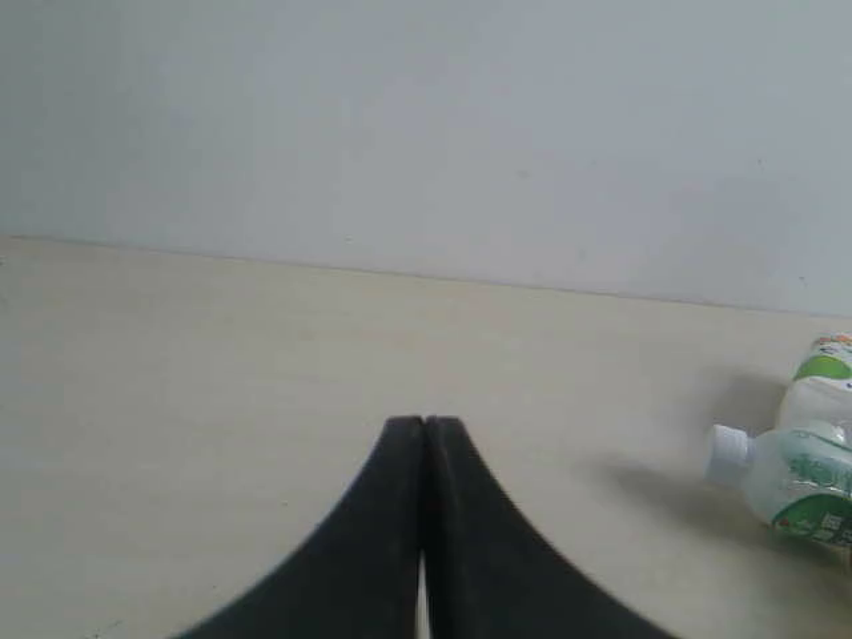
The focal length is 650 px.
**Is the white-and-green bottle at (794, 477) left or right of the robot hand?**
The answer is right.

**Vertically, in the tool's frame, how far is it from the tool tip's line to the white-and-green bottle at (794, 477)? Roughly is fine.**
Nudge it 161 mm down.

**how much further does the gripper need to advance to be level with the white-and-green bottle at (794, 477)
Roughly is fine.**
The white-and-green bottle at (794, 477): 216 mm.

